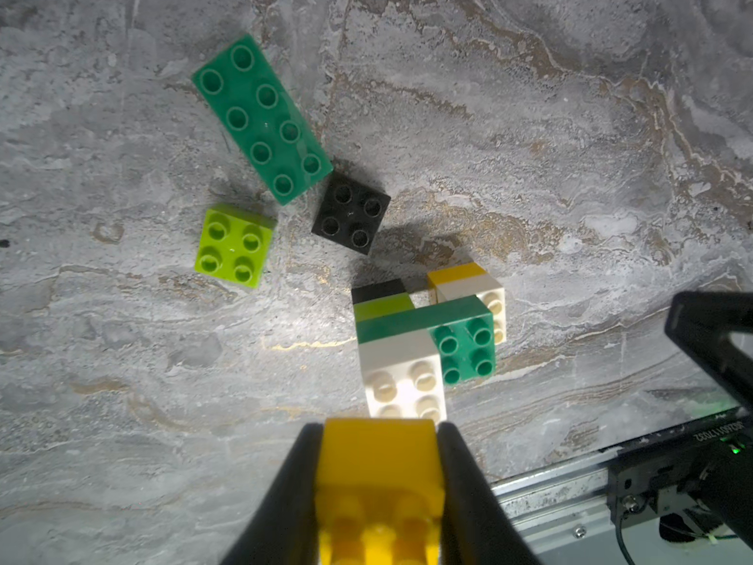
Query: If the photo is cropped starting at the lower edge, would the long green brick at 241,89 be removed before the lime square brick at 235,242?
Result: No
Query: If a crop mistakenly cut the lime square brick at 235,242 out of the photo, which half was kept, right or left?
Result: Right
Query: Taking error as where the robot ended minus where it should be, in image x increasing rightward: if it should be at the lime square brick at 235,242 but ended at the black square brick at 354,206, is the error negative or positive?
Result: Positive
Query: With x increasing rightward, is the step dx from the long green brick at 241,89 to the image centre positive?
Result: Yes
